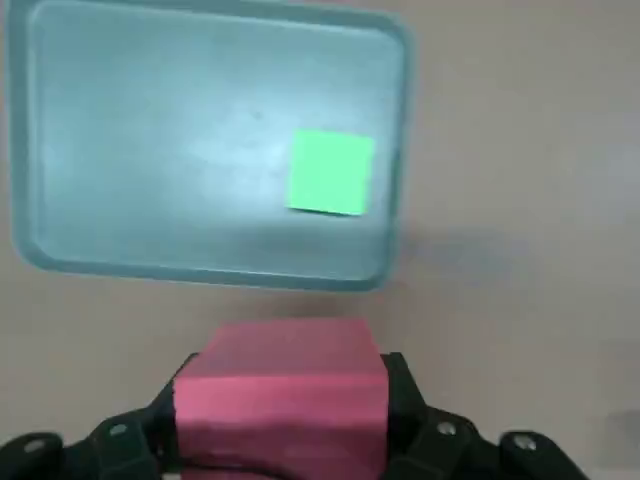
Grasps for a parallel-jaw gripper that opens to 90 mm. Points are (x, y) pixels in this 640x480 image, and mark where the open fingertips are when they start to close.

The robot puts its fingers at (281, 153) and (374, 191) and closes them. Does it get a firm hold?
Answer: Yes

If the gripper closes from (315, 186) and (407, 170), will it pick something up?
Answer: No

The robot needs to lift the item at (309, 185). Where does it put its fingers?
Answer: [[280, 168], [374, 179]]

